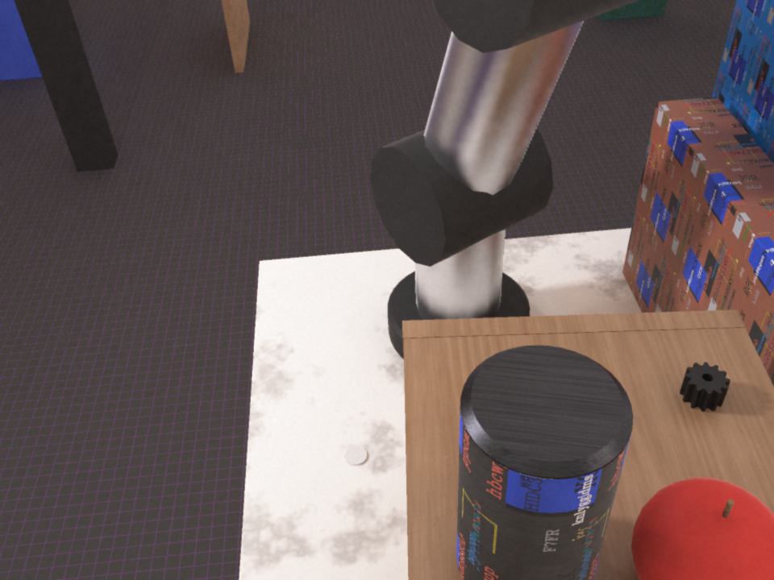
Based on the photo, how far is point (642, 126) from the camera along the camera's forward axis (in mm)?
2773

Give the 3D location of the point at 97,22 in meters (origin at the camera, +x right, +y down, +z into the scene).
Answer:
(-1.392, -1.287, 3.727)

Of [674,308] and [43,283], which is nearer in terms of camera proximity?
[674,308]

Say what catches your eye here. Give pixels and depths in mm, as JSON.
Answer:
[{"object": "gear", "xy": [705, 387], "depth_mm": 437}, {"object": "can", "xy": [538, 464], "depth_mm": 278}]

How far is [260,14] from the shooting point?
370.6cm

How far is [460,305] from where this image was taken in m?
0.692

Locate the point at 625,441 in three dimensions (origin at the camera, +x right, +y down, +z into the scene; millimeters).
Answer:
(88, 56, 287)

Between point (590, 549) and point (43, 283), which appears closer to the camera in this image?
point (590, 549)

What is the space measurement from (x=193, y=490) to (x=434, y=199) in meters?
1.326

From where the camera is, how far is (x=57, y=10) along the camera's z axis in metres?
2.353

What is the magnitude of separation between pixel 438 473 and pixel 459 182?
0.827ft

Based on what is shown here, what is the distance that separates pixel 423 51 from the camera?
10.871ft

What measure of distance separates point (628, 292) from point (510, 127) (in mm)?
322

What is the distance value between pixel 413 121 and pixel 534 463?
8.829 feet

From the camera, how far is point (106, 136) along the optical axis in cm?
267.2

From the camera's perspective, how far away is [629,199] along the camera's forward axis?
8.039ft

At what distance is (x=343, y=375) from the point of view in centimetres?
72.9

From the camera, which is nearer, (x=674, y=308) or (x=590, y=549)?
(x=590, y=549)
